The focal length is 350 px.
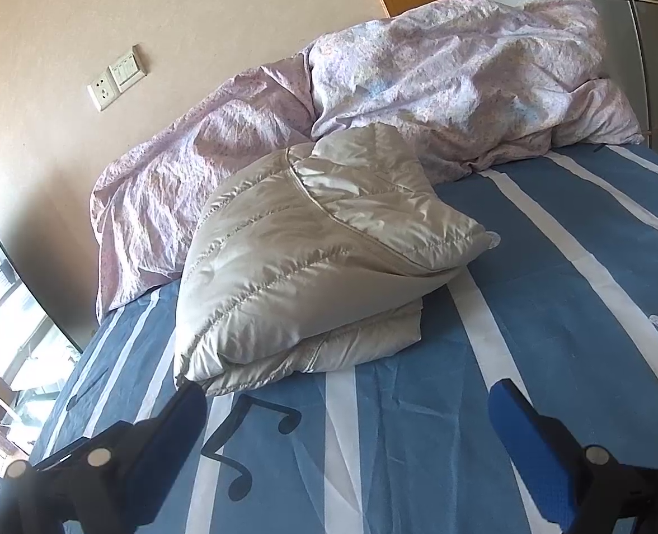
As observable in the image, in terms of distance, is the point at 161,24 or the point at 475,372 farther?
the point at 161,24

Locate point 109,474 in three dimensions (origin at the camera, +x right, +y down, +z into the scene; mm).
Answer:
(-50, 45, 55)

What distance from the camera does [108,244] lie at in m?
0.66

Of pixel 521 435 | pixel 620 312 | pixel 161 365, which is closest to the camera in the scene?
pixel 521 435

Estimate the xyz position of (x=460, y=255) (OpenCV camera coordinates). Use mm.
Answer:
(106, -10, 267)

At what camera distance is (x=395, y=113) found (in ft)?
1.64

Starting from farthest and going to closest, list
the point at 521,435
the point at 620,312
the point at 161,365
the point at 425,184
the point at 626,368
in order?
the point at 161,365 → the point at 425,184 → the point at 620,312 → the point at 626,368 → the point at 521,435

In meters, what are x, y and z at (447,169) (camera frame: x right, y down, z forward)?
(0.184, -0.155, 0.505)

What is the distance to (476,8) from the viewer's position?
400 millimetres

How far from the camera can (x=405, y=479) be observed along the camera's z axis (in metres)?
0.20

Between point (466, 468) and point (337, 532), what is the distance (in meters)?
0.10

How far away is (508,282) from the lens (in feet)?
0.98

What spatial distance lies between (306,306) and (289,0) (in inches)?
24.18

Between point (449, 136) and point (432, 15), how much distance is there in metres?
0.21

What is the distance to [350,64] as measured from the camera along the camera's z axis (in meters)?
0.48

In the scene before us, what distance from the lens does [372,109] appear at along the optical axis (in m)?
0.51

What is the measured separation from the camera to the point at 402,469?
0.20 metres

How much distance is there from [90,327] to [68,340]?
18.6cm

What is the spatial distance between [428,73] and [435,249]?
35.2 cm

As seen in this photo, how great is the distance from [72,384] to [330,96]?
70.7 centimetres

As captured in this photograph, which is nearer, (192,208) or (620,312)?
(620,312)

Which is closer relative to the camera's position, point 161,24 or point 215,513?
point 215,513

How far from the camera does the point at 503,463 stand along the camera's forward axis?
0.17 m
